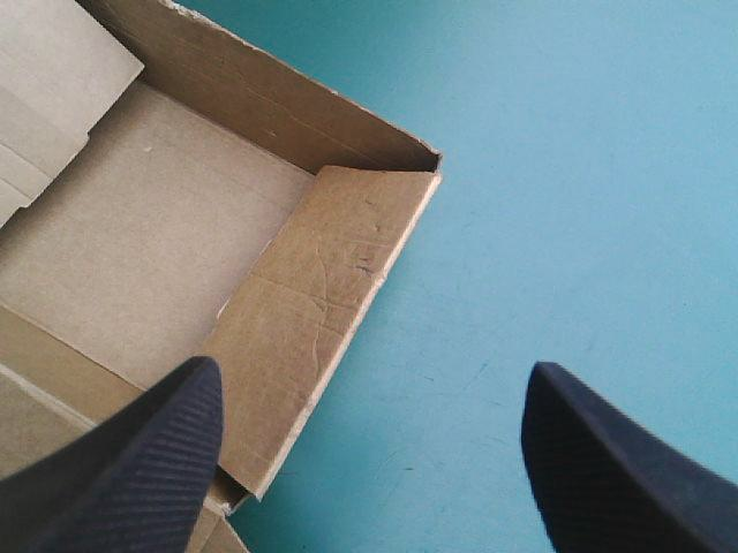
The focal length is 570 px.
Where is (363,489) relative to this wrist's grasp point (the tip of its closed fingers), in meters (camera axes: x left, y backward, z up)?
(0.004, -0.225, -0.113)

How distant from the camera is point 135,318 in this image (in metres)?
0.348

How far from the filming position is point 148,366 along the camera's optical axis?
1.114 ft

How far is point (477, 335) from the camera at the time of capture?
383mm

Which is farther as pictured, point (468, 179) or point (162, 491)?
point (468, 179)

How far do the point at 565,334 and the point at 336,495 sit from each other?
183 millimetres

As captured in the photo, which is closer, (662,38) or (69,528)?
(69,528)

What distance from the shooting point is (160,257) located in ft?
1.184

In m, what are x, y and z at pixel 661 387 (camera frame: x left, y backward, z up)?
(-0.195, -0.382, -0.092)

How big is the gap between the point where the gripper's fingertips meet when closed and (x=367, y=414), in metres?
0.248

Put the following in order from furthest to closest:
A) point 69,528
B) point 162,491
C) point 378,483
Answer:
1. point 378,483
2. point 162,491
3. point 69,528

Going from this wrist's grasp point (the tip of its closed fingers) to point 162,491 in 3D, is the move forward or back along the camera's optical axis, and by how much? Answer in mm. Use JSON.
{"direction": "back", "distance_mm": 31}

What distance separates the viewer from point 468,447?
0.360 m

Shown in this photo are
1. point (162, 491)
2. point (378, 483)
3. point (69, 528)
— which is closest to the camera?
point (69, 528)

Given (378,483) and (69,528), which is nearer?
(69,528)

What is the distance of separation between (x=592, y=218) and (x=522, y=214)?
5.1 centimetres

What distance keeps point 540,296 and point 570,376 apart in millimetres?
293

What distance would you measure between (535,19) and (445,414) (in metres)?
0.318

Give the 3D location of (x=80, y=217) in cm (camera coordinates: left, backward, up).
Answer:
(18.2, -36.4, 2.1)

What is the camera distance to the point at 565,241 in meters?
0.407

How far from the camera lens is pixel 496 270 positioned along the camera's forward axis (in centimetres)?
39.8

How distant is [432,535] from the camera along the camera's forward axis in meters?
0.343

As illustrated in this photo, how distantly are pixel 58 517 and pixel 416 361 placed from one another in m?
0.320

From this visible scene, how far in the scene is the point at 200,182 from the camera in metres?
0.378

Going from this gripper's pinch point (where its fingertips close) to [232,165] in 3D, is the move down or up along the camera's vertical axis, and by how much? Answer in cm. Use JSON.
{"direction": "up", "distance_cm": 8.9}

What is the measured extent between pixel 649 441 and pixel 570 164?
36.6cm

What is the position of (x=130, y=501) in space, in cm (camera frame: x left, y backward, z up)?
(3.3, -7.9, -3.5)
